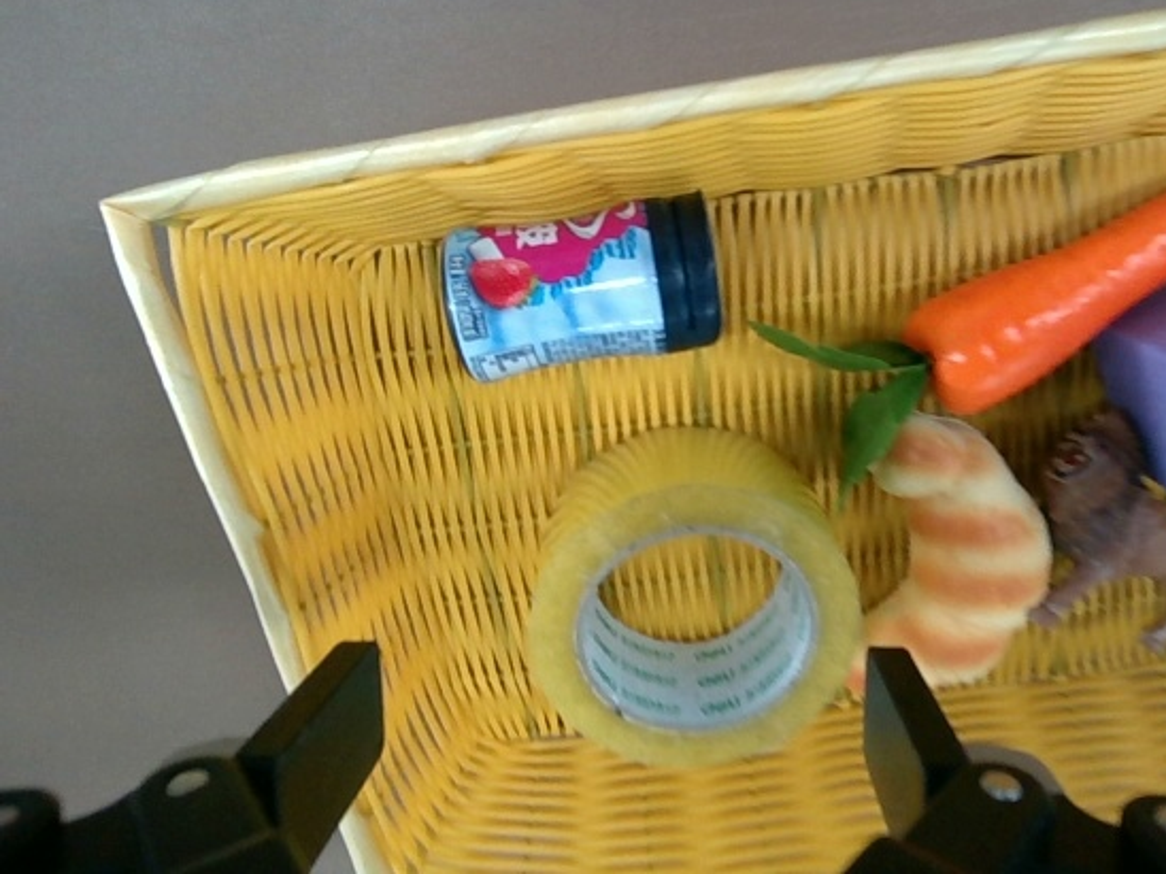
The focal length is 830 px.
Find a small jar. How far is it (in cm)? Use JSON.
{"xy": [579, 286], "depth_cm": 23.7}
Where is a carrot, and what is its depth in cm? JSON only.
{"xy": [1107, 273], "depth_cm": 26.1}
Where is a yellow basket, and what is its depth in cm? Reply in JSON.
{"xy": [641, 111], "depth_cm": 20.8}
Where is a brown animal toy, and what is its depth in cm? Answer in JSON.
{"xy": [1130, 524], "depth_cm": 28.8}
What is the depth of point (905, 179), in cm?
28.0
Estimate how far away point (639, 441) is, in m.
0.30
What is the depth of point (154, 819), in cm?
9.9
